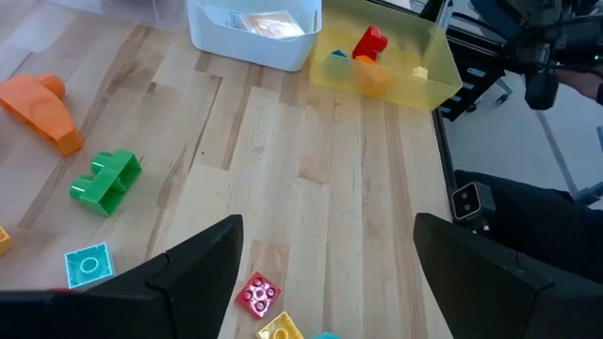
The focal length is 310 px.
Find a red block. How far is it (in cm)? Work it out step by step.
Pixel: (258, 295)
Edges: (245, 285), (270, 305)
Apparent size = √((270 - 245)² + (305 - 285)²) = 32 px
Actual size ≈ 3.0 cm
Distance from the camera = focal length × actual size / apparent size = 310 × 3.0 / 32 = 29.1 cm
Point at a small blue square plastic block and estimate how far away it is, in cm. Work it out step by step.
Pixel: (89, 266)
Edges: (82, 249), (92, 281)
Apparent size = √((92 - 82)² + (281 - 249)²) = 34 px
Actual size ≈ 3.0 cm
Distance from the camera = focal length × actual size / apparent size = 310 × 3.0 / 34 = 27.4 cm
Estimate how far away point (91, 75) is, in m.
0.391
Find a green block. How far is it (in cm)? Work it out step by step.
Pixel: (99, 189)
Edges: (86, 206), (125, 150)
Apparent size = √((125 - 86)² + (206 - 150)²) = 68 px
Actual size ≈ 6.5 cm
Distance from the camera = focal length × actual size / apparent size = 310 × 6.5 / 68 = 29.6 cm
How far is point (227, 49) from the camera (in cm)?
45.7
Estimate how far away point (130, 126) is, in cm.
37.0
